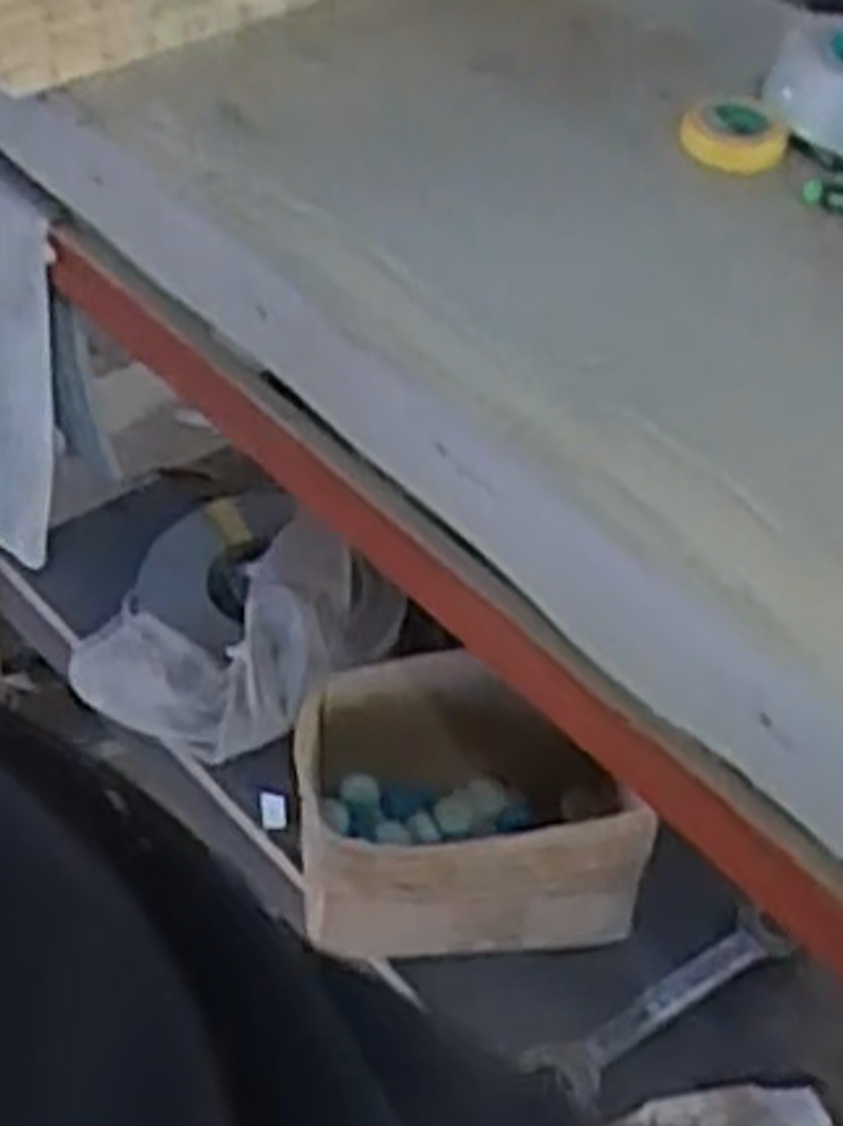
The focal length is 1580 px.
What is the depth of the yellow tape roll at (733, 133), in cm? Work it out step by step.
Opposite edges: (677, 137), (789, 137)
Physical span ≈ 6.9 cm
Span in pixels = 789 − 677 = 112 px
Distance = focal length × physical span / span in pixels = 1580 × 6.9 / 112 = 97.3 cm
